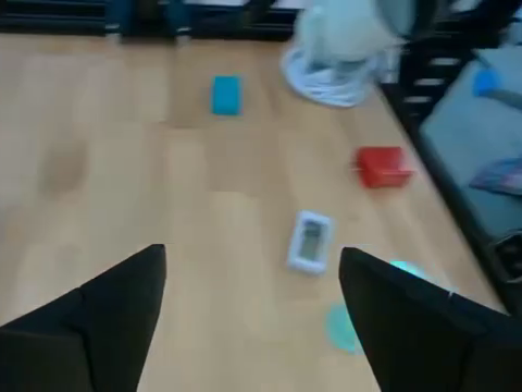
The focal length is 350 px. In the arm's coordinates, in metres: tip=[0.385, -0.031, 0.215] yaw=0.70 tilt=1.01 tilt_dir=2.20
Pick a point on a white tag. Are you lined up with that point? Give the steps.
White tag: at (310, 240)
Spot straight below the gripper: (201, 390)
Offset right in the picture ≈ 0.106 m
Offset up in the picture ≈ 0.137 m
Picture right, in the arm's axes = (cos(yaw), sin(yaw)) = (cos(0.70), sin(0.70)) = (0.765, 0.644)
Picture up, in the arm's axes = (-sin(yaw), cos(yaw)) = (-0.644, 0.765)
Move = offset right * picture right + offset up * picture up = 0.106 * (0.765, 0.644) + 0.137 * (-0.644, 0.765) = (-0.007, 0.173) m
New position = tip + move = (0.385, -0.031) + (-0.007, 0.173) = (0.378, 0.142) m
Distance to move = sqrt((-0.007)^2 + 0.173^2) = 0.173 m
Lined up (within 0.02 m)? 0.173 >= 0.02, so no
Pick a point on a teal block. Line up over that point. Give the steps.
Teal block: at (226, 93)
Spot straight below the gripper: (201, 390)
Offset right in the picture ≈ 0.020 m
Offset up in the picture ≈ 0.352 m
Picture right, in the arm's axes = (cos(yaw), sin(yaw)) = (cos(0.70), sin(0.70)) = (0.765, 0.644)
Picture up, in the arm's axes = (-sin(yaw), cos(yaw)) = (-0.644, 0.765)
Move = offset right * picture right + offset up * picture up = 0.020 * (0.765, 0.644) + 0.352 * (-0.644, 0.765) = (-0.211, 0.282) m
New position = tip + move = (0.385, -0.031) + (-0.211, 0.282) = (0.174, 0.251) m
Distance to move = sqrt((-0.211)^2 + 0.282^2) = 0.352 m
Lined up before the move (within 0.02 m)? 0.352 >= 0.02, so no
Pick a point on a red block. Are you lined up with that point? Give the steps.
Red block: at (382, 167)
Spot straight below the gripper: (201, 390)
Offset right in the picture ≈ 0.203 m
Offset up in the picture ≈ 0.232 m
Picture right, in the arm's axes = (cos(yaw), sin(yaw)) = (cos(0.70), sin(0.70)) = (0.765, 0.644)
Picture up, in the arm's axes = (-sin(yaw), cos(yaw)) = (-0.644, 0.765)
Move = offset right * picture right + offset up * picture up = 0.203 * (0.765, 0.644) + 0.232 * (-0.644, 0.765) = (0.006, 0.308) m
New position = tip + move = (0.385, -0.031) + (0.006, 0.308) = (0.391, 0.277) m
Distance to move = sqrt(0.006^2 + 0.308^2) = 0.308 m
Lined up (within 0.02 m)? 0.308 >= 0.02, so no
